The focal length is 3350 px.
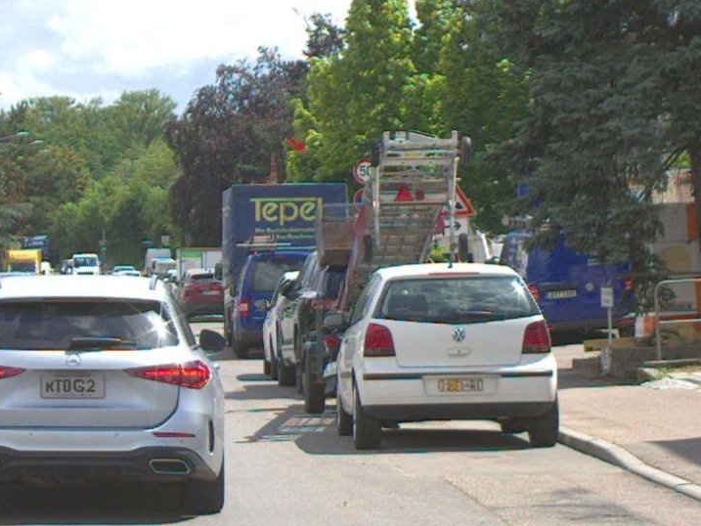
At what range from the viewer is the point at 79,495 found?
19.8 metres

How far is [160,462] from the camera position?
1891 cm

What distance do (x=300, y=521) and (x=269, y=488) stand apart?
2.66m

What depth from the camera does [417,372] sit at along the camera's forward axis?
26.6m

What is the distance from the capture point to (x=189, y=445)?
19108mm

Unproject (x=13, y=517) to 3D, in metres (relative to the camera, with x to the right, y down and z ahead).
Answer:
(-2.10, 1.58, 20.82)

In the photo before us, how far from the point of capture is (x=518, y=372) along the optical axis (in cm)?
2662

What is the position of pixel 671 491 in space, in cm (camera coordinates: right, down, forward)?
(213, 151, 2246)

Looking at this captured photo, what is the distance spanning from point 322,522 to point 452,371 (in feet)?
21.7

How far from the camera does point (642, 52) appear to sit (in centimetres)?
4175

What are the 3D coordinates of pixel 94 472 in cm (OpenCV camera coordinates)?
(-144, 118, 1888)

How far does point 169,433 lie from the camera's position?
62.3ft

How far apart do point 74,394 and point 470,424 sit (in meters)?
8.30

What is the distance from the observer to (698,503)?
21.3 m

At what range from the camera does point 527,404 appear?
1047 inches
